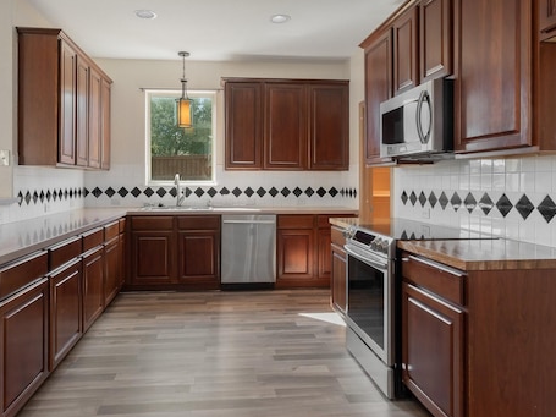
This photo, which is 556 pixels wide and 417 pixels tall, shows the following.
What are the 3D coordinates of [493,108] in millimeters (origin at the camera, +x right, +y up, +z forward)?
(969, 454, 2061)

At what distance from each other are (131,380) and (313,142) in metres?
3.45

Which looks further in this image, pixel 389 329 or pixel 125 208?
pixel 125 208

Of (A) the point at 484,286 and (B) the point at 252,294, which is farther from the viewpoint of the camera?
(B) the point at 252,294

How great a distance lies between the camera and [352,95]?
528 cm

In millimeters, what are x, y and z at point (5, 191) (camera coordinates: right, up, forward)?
(-2067, 130, 3248)

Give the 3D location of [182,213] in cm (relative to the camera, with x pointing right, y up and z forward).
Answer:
(-103, -5, 472)

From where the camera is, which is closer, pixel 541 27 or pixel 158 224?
pixel 541 27

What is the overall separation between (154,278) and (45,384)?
2.16 meters

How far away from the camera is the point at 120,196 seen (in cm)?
529

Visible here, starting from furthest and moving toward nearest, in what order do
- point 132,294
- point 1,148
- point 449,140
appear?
point 132,294 > point 1,148 > point 449,140

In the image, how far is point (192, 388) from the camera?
8.39ft

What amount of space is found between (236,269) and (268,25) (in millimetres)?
2516

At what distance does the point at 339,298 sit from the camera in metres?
3.52

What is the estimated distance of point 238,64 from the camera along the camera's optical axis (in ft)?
17.8

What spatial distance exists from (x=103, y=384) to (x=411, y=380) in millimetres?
1738

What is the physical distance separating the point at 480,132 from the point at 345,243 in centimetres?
135

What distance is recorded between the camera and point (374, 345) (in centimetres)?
264

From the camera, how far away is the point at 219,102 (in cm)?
546

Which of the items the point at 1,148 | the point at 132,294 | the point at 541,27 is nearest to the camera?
the point at 541,27

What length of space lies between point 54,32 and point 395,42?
8.42ft

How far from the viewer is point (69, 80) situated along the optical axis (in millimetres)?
3618

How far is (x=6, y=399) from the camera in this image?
1932 millimetres
